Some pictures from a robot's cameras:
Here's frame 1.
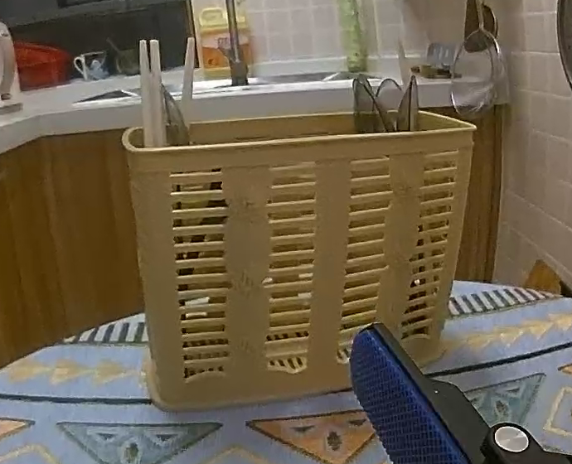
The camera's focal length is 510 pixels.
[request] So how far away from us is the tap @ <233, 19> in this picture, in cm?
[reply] 133.2
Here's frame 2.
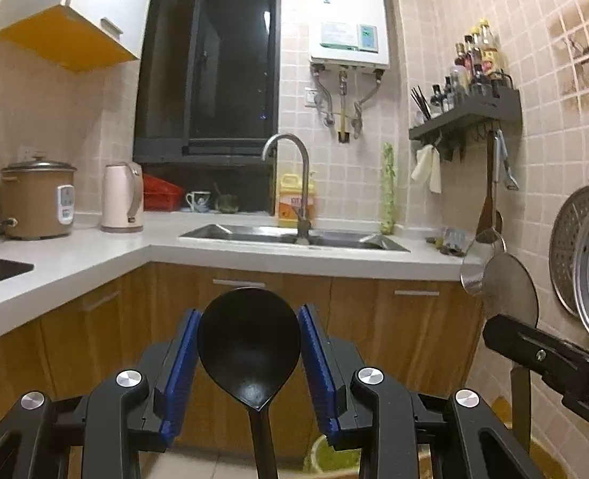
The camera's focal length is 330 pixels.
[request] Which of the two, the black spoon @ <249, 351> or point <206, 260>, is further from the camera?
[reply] point <206, 260>
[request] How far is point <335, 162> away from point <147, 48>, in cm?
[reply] 115.7
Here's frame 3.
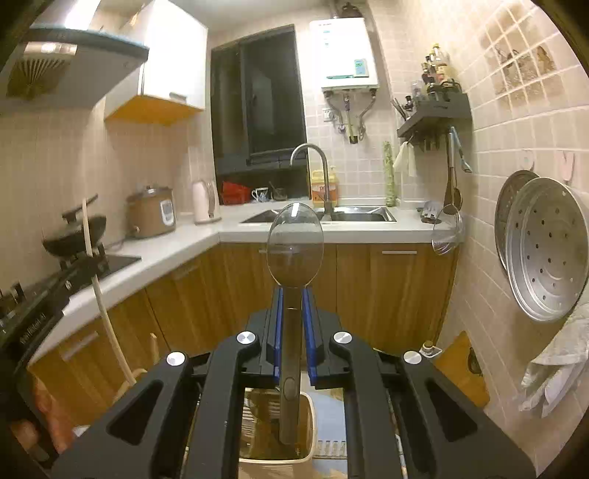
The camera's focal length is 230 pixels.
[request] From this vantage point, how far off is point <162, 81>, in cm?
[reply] 77.1
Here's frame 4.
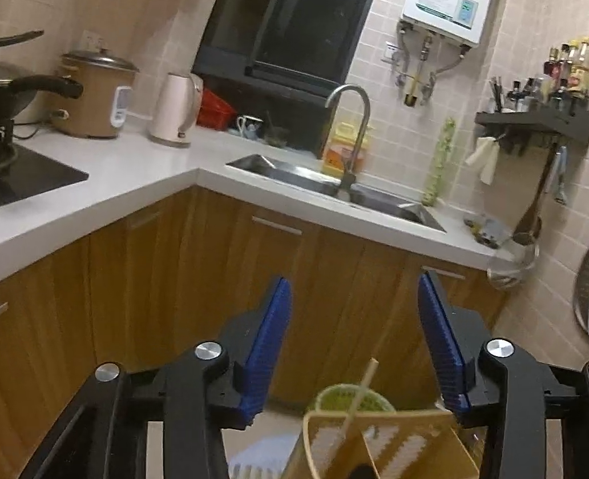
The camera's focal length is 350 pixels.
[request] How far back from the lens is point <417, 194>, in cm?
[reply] 145.0
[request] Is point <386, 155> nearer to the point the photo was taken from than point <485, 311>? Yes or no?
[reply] No.
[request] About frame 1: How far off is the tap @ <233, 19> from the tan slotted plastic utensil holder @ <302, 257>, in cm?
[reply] 124.1
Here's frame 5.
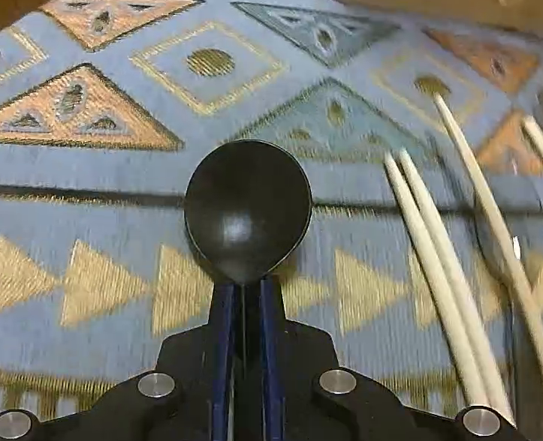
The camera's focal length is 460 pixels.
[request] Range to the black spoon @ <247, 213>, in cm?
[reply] 13.7
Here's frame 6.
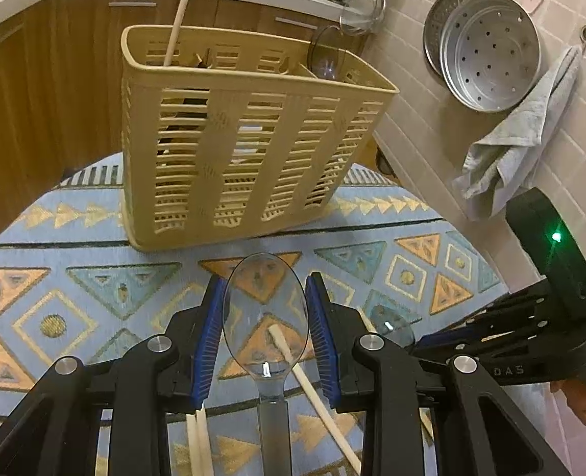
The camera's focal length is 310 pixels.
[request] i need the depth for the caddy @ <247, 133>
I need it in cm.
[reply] 17.2
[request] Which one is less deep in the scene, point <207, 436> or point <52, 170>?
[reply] point <207, 436>
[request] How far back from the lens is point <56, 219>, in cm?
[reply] 20.1
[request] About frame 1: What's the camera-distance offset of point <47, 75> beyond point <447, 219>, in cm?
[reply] 117.8
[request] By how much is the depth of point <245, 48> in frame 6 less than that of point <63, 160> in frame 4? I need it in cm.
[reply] 45.3
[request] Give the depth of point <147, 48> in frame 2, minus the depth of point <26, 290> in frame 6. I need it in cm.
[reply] 124.3
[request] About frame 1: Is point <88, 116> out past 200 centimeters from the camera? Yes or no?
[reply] No.
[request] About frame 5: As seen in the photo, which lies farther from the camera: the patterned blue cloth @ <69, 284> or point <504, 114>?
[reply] point <504, 114>
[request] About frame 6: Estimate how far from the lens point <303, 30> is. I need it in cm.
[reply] 83.0
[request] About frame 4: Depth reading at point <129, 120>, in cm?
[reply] 123.1
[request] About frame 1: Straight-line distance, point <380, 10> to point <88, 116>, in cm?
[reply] 89.6
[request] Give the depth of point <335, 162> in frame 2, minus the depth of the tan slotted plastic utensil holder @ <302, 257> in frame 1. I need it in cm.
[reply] 115.6
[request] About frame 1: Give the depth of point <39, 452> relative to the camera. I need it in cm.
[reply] 22.3
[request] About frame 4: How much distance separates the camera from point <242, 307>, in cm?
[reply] 108.6
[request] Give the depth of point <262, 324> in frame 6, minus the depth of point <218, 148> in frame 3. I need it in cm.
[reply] -144.4
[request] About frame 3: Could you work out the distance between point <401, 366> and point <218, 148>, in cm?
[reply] 178.1
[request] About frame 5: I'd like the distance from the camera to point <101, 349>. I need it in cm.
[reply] 12.1
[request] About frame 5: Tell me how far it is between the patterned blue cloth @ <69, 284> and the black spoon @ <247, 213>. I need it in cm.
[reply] 5.8
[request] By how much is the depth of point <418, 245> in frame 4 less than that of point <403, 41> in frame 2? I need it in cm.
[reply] 24.2
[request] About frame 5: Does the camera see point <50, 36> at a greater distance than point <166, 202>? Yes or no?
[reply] Yes.
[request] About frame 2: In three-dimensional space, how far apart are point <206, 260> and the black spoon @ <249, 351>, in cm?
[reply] 78.5
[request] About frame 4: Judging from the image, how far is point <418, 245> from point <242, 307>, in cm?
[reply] 56.6
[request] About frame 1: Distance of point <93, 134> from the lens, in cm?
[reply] 99.9
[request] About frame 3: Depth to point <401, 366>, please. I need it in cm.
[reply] 6.4
